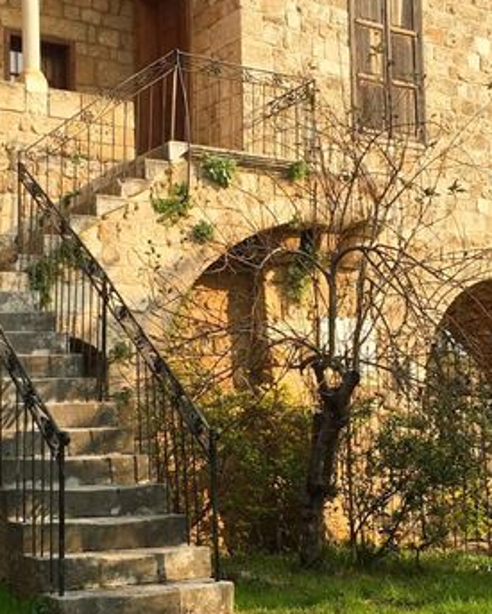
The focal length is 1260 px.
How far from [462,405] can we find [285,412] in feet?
4.39

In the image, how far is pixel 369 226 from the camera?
11.0 meters

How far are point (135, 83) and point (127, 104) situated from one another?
2222 mm

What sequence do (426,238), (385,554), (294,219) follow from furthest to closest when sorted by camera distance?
(426,238), (294,219), (385,554)

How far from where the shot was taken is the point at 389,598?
24.8 ft

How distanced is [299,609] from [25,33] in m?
6.61

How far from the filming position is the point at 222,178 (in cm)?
1048

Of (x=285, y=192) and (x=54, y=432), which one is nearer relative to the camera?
(x=54, y=432)

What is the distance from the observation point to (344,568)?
8.76 m

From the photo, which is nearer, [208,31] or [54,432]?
[54,432]

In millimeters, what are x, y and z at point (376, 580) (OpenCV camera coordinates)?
(834, 1755, 8221)

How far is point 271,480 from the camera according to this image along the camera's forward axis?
934 centimetres

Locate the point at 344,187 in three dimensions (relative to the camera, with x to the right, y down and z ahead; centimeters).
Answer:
(83, -101, 1067)

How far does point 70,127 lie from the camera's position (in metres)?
11.4

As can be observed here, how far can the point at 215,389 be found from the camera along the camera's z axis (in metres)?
9.79

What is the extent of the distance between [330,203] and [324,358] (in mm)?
1563

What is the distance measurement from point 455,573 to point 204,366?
2.75 metres

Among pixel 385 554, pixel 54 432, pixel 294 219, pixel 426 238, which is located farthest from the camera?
pixel 426 238

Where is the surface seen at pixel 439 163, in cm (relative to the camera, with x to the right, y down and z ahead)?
(211, -157, 1385)

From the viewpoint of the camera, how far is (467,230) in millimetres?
13843

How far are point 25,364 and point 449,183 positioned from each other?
672cm

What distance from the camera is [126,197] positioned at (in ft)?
32.8
